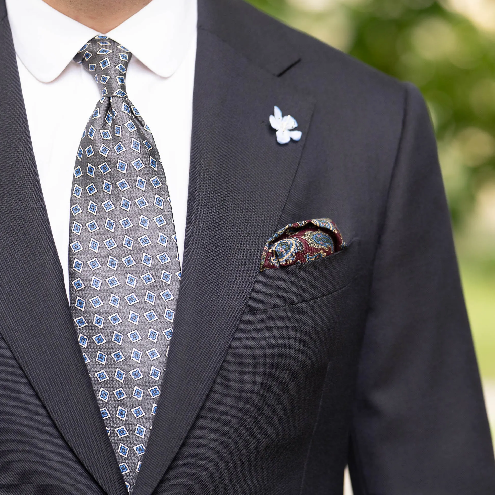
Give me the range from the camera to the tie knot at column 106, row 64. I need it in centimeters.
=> Approximately 106.0 cm
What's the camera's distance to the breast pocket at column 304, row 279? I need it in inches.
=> Approximately 42.0 in
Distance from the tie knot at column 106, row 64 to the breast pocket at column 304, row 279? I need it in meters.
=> Approximately 0.254 m
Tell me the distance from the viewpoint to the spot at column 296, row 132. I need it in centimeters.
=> Approximately 110.7 cm
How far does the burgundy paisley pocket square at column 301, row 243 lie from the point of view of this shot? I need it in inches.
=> Approximately 42.0 in
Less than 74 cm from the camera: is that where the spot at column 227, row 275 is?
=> Nope
